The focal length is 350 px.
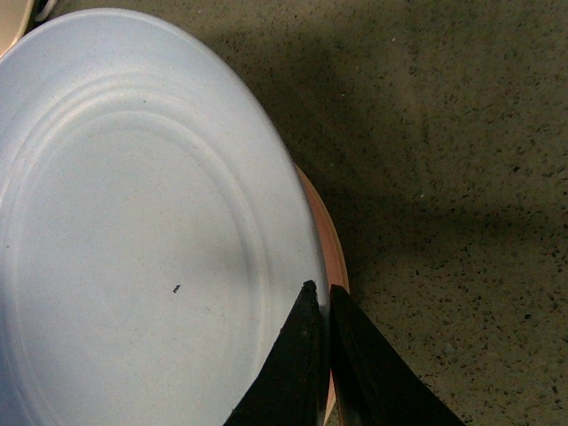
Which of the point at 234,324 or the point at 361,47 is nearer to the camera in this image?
the point at 234,324

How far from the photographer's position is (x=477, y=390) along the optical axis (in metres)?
0.16

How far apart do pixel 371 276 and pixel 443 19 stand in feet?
0.48

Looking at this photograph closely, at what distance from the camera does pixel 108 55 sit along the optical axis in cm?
14.6

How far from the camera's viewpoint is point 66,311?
0.16 m

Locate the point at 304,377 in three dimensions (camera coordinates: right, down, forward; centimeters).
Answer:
(0.4, 3.0, 6.7)

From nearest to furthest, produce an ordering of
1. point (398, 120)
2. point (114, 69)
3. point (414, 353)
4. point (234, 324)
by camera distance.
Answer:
1. point (234, 324)
2. point (114, 69)
3. point (414, 353)
4. point (398, 120)

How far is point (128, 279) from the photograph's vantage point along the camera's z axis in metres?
0.15

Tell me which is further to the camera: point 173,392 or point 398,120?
point 398,120

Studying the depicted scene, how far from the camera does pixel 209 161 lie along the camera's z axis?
0.14 meters

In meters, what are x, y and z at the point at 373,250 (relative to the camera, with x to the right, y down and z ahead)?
(0.047, 0.018, 0.188)

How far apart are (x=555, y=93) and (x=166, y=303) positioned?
199 mm

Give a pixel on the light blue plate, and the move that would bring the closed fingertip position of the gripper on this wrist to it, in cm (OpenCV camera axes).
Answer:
(132, 221), offset (-7.2, -2.1, 4.8)

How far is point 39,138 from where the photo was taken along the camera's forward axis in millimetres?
174

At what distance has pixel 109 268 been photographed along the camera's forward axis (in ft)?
0.50

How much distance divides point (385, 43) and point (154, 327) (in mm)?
193

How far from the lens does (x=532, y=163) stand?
164 mm

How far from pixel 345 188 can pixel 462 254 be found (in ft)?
0.23
